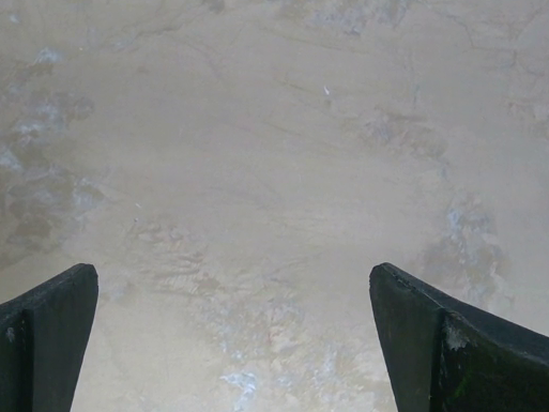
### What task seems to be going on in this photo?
No clear task can be seen, as the open gripper is just facing a bare, mottled surface.

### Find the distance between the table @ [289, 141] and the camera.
43.8 centimeters

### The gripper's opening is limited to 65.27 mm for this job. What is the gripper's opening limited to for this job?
65.27 mm

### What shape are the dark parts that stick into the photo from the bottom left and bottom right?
They are wedge-like, narrowing to blunt tips that point up and inward.

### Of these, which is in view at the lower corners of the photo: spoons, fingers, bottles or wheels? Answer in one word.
Fingers

